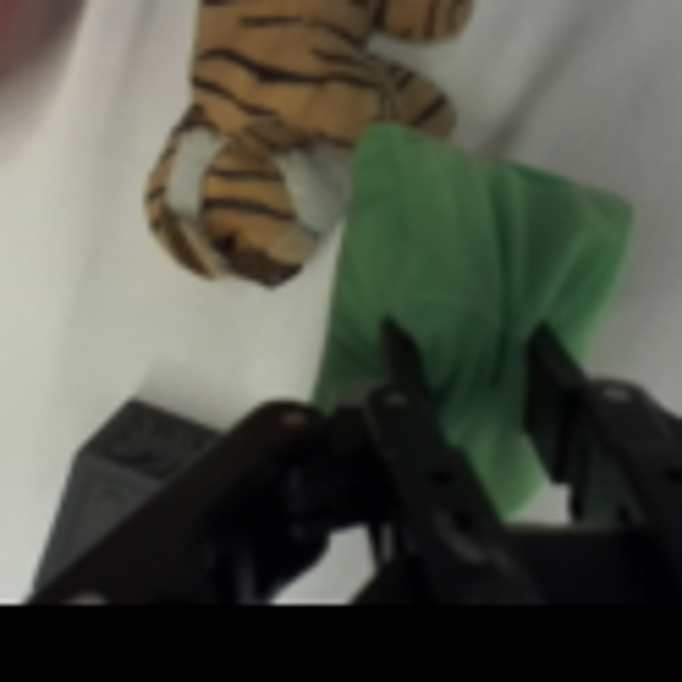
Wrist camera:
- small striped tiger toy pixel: (299, 85)
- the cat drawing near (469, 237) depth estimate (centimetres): not in this picture
